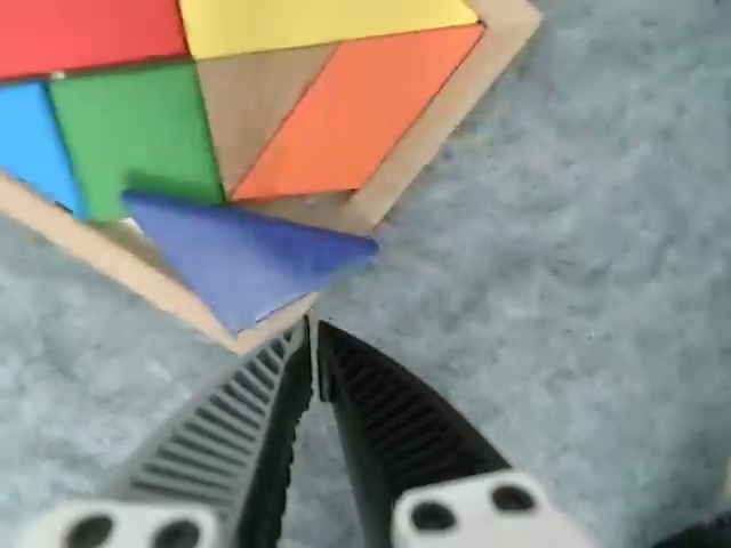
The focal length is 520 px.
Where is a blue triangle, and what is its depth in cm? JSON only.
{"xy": [247, 257], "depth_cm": 12.7}
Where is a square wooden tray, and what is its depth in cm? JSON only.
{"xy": [440, 113], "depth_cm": 12.6}
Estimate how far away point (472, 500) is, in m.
0.07
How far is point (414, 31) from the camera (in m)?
0.12
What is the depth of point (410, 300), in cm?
15.6
